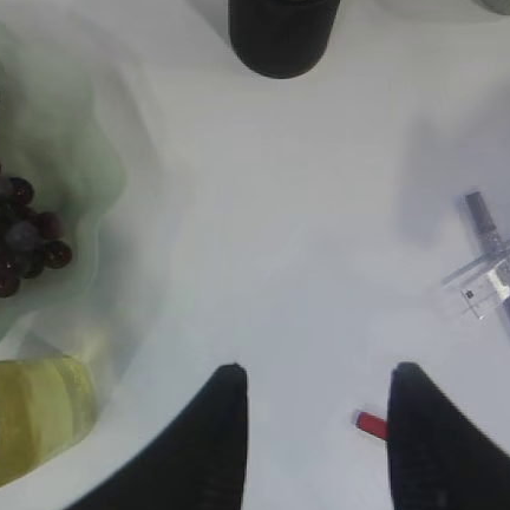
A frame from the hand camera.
Prompt: Determine the vertical component, in the gripper camera image, of the pen holder at (x=278, y=34)'s offset from the gripper's pointing line.
Response: up by 6.7 centimeters

Prompt: The pen holder at (x=278, y=34) sits on which side of the fingers, left or right?
Response: left

Prompt: In the direction the fingers point, how far is the pen holder at (x=278, y=34) ahead of the jaws?
Response: 32.5 centimeters

